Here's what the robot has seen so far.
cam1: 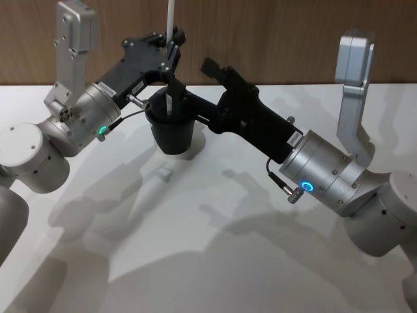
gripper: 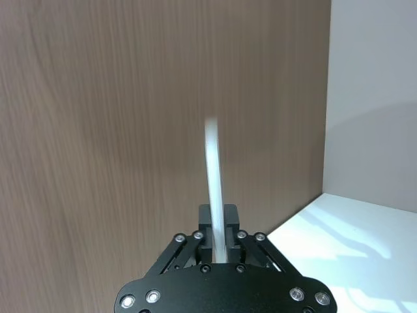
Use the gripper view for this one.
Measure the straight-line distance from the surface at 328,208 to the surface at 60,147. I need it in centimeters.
55.4cm.
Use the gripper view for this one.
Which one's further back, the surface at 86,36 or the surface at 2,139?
The surface at 86,36.
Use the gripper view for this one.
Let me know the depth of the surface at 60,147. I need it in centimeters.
21.5cm.
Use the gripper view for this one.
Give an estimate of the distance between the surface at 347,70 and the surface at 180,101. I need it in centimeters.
45.8cm.
